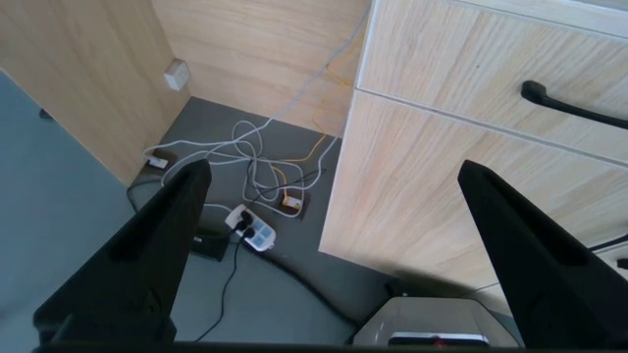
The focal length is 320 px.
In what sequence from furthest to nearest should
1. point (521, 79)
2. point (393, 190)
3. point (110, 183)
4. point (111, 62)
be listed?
point (110, 183), point (111, 62), point (393, 190), point (521, 79)

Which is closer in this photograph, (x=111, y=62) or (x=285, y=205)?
(x=111, y=62)

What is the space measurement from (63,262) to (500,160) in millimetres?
1193

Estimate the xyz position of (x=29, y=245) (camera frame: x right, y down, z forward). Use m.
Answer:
(-0.883, 0.196, 1.011)

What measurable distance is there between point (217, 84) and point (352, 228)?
0.758 metres

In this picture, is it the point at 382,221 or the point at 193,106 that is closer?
the point at 382,221

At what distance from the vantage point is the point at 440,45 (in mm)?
308

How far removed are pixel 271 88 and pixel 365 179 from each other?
672mm

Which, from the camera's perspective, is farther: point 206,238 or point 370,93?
point 206,238

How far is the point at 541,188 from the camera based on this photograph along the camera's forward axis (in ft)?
1.453

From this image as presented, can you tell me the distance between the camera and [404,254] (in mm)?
808

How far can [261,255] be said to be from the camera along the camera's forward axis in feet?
3.422

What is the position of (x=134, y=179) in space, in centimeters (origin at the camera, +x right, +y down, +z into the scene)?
(-62.0, -0.8, 112.3)

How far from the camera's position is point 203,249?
3.345 feet

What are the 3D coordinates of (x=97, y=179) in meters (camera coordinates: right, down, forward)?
(-0.746, -0.009, 1.118)

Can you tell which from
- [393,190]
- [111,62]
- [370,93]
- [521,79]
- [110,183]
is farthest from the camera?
[110,183]

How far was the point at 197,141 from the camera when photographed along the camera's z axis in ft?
3.908

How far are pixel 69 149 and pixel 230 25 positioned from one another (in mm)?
750

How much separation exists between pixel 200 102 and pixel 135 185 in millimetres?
392

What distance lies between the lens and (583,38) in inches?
10.48

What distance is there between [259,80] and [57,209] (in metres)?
0.785

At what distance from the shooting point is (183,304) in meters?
0.973

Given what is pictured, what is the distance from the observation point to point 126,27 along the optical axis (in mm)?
898
